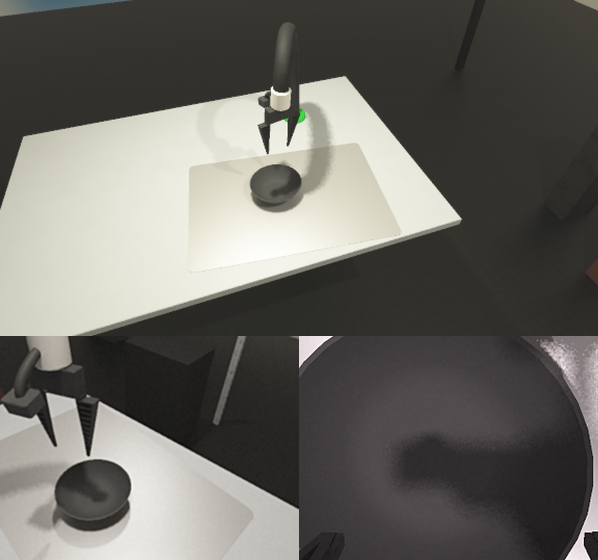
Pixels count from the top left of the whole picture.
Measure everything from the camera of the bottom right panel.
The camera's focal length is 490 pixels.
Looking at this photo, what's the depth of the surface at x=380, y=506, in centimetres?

30.6 centimetres or so.

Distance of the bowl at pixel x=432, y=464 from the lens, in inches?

11.8 inches from the camera.

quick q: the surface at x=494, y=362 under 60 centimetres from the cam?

yep

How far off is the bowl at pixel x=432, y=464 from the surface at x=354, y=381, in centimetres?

Just about 6.8 centimetres.

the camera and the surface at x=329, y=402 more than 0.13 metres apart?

yep

